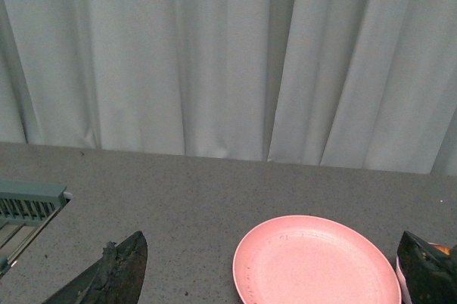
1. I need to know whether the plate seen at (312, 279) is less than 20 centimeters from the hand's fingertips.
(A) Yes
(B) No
B
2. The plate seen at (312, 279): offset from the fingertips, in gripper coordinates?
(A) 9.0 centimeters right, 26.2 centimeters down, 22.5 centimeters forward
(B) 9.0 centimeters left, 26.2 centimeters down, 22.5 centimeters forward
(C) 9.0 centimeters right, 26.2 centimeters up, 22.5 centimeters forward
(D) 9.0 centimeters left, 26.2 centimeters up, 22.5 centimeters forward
A
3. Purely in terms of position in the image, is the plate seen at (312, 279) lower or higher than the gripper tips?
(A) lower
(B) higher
A
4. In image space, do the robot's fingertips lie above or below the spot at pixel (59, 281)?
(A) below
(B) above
B
